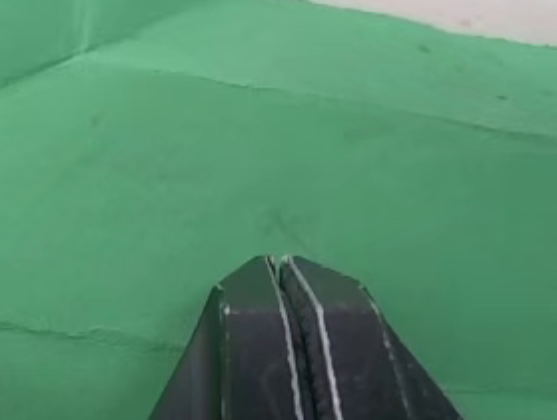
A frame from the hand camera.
Along the camera's viewing axis, the spot at (122, 211) is 10.7 centimetres out.
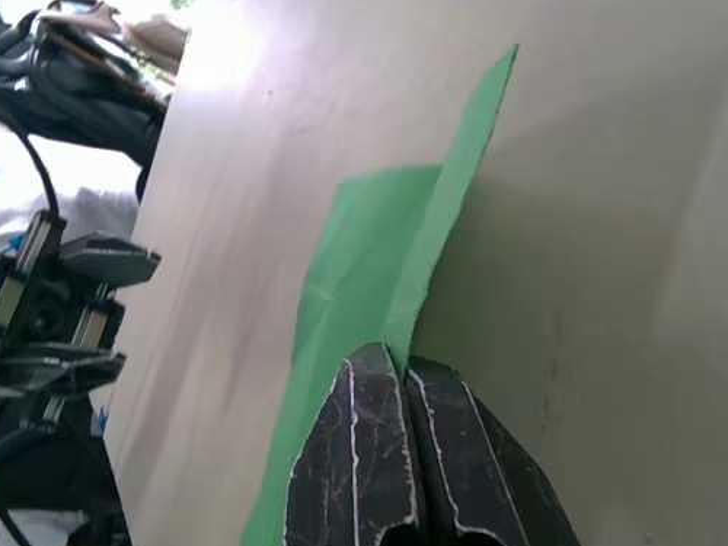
Along the camera's viewing axis, the spot at (699, 150) is 10.4 centimetres out.
